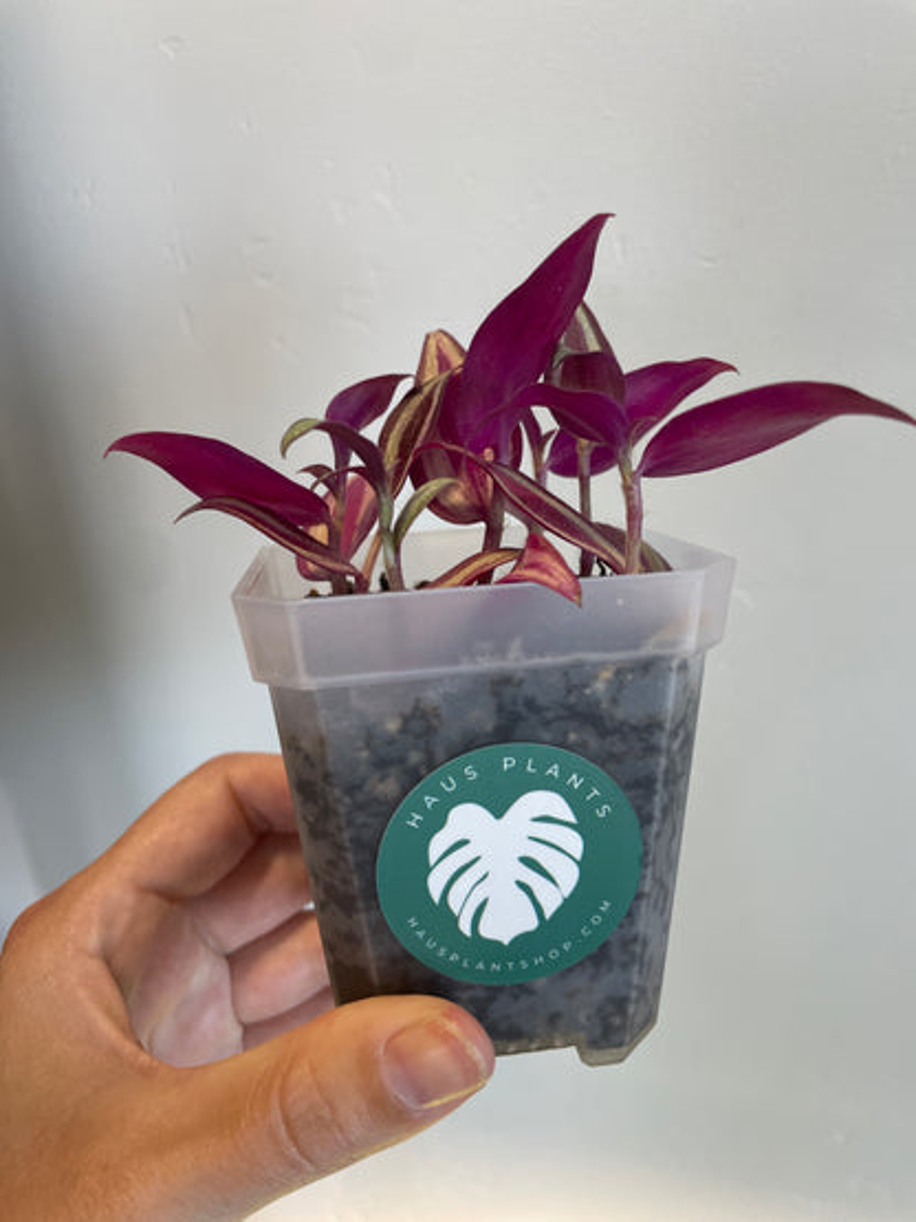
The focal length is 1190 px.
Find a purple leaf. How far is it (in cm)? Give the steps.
Position in the image: (525, 329)
Endpoints: (454, 439), (604, 216)
Span in the image = √((604 - 454)² + (439 - 216)²) = 269 px
Physical span ≈ 4.1 cm
Depth = focal length × physical span / span in the image = 1190 × 4.1 / 269 = 18.1 cm
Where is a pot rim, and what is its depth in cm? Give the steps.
Position in the image: (474, 617)
Endpoints: (245, 630), (725, 604)
Span in the image = √((725 - 245)² + (630 - 604)²) = 481 px
Physical span ≈ 7.9 cm
Depth = focal length × physical span / span in the image = 1190 × 7.9 / 481 = 19.5 cm
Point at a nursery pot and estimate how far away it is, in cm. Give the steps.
Position in the image: (494, 782)
Endpoints: (415, 536), (591, 1060)
Span in the image = √((591 - 415)² + (1060 - 536)²) = 553 px
Physical span ≈ 9.3 cm
Depth = focal length × physical span / span in the image = 1190 × 9.3 / 553 = 20.0 cm
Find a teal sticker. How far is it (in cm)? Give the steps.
Position in the image: (509, 864)
Endpoints: (384, 912), (633, 813)
Span in the image = √((633 - 384)² + (912 - 813)²) = 268 px
Physical span ≈ 4.6 cm
Depth = focal length × physical span / span in the image = 1190 × 4.6 / 268 = 20.4 cm
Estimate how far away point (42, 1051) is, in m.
0.230
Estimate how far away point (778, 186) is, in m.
0.272
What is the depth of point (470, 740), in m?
0.199
